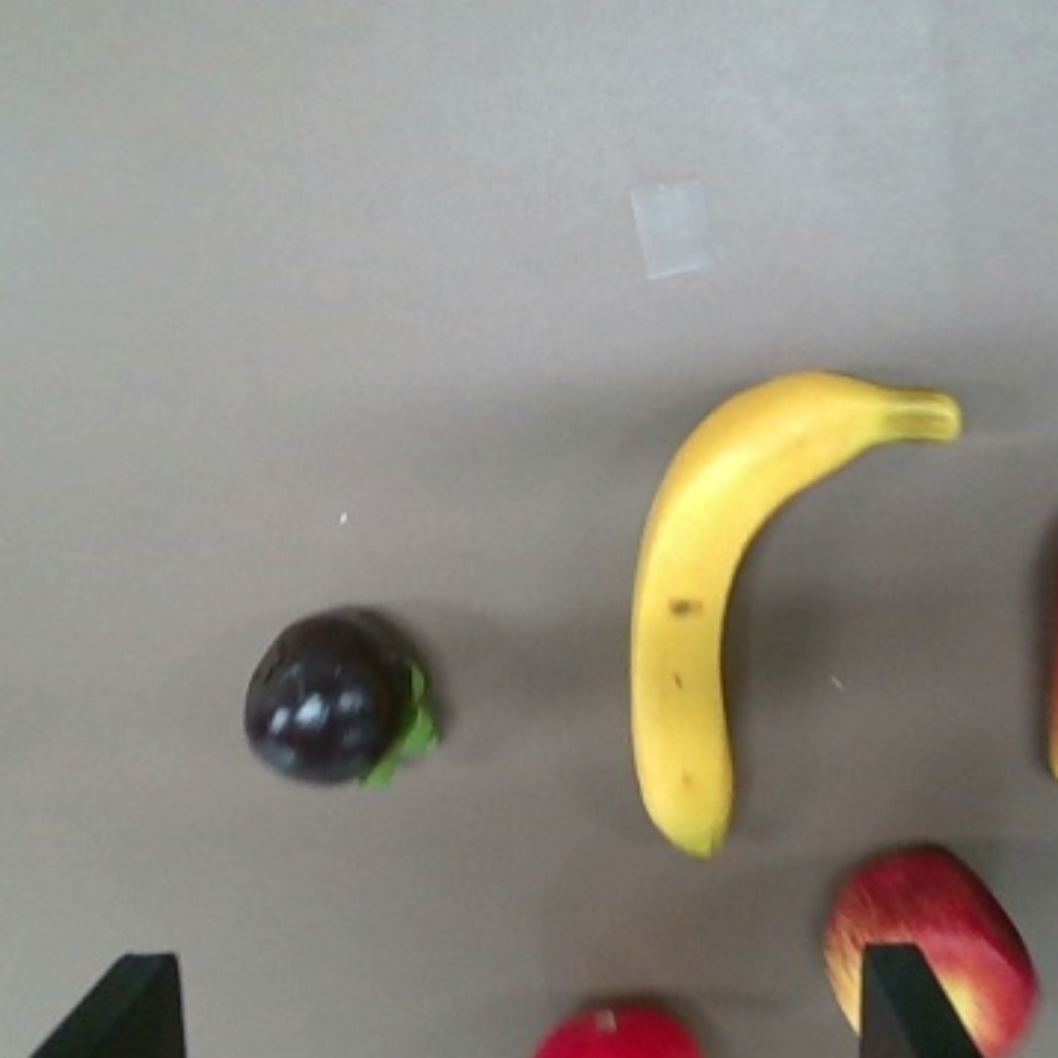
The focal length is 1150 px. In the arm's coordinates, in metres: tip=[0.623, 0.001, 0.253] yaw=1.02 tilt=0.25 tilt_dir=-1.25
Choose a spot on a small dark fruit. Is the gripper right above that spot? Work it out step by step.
Small dark fruit: at (333, 697)
Where the gripper would land: (682, 538)
Offset right in the picture ≈ -0.121 m
Offset up in the picture ≈ -0.057 m
Picture right, in the arm's axes = (cos(yaw), sin(yaw)) = (cos(1.02), sin(1.02)) = (0.523, 0.852)
Picture up, in the arm's axes = (-sin(yaw), cos(yaw)) = (-0.852, 0.523)
Move = offset right × picture right + offset up × picture up = -0.121 × (0.523, 0.852) + (-0.057) × (-0.852, 0.523) = (-0.015, -0.133) m
New position = tip + move = (0.623, 0.001) + (-0.015, -0.133) = (0.608, -0.132) m
Length of the move = √((-0.015)² + (-0.133)²) = 0.134 m
Lined up (within 0.02 m)? 0.134 ≥ 0.02, so no
